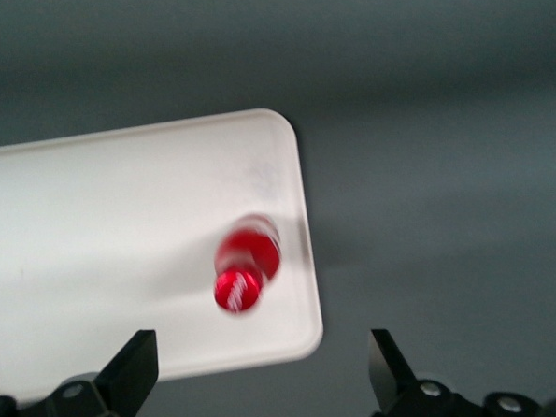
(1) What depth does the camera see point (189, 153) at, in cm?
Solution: That's 37.1 cm.
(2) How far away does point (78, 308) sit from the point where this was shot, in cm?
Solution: Around 38.2 cm.
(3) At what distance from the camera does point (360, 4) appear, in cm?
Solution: It's roughly 36.5 cm from the lens.
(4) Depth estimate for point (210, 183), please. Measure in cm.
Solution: I'd estimate 37.5 cm.
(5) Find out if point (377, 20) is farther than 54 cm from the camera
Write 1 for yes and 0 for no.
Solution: 0
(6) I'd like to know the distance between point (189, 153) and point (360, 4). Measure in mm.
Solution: Around 232 mm, point to point.
